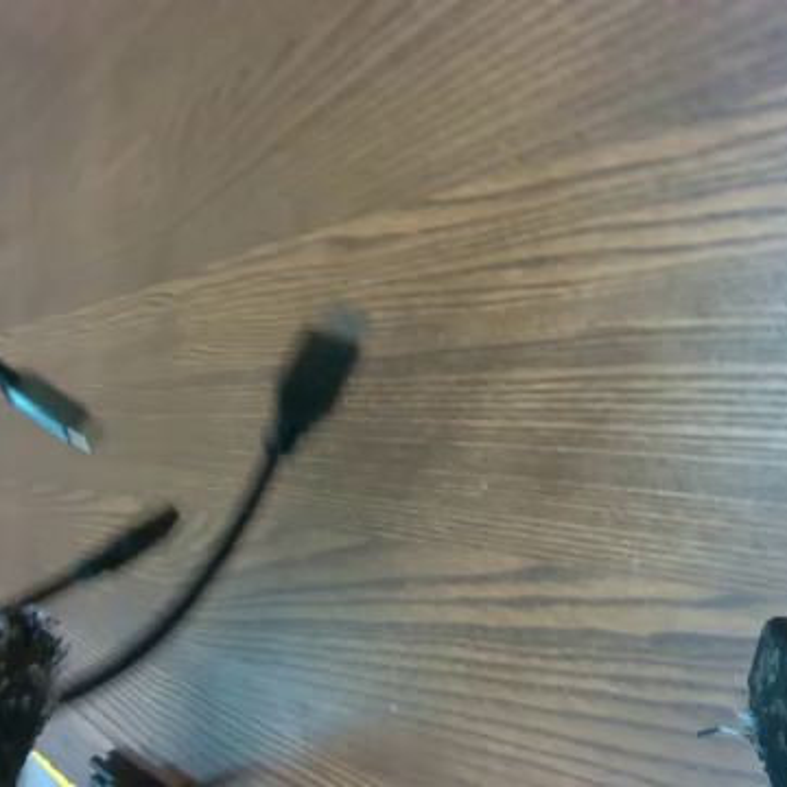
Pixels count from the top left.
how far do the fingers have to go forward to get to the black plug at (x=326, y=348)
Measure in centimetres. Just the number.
28.9
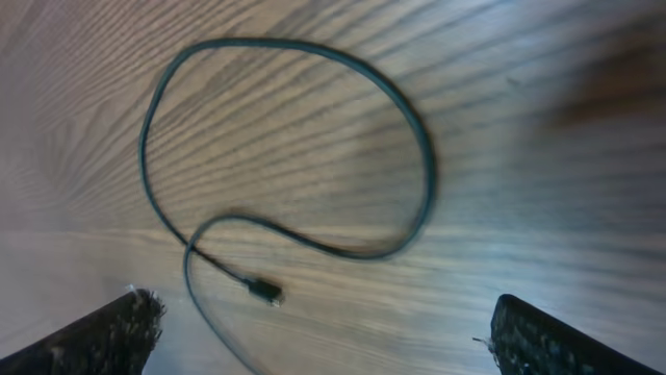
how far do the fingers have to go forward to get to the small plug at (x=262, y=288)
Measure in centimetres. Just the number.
12.7
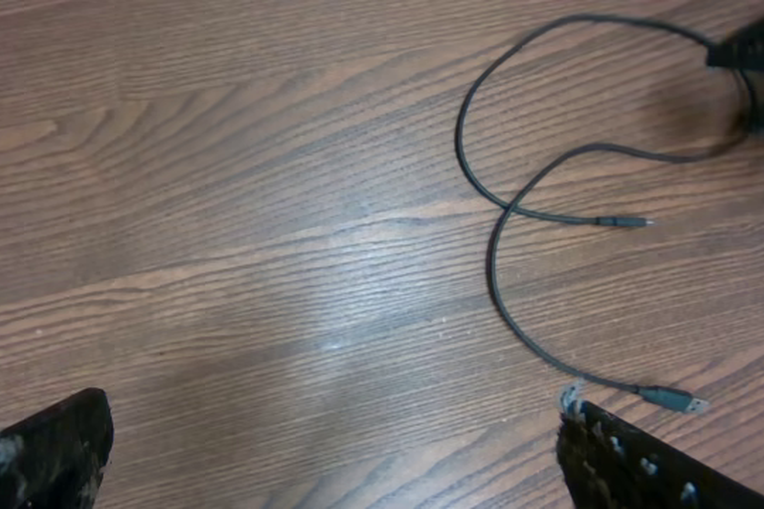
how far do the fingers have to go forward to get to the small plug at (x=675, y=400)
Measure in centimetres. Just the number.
17.5
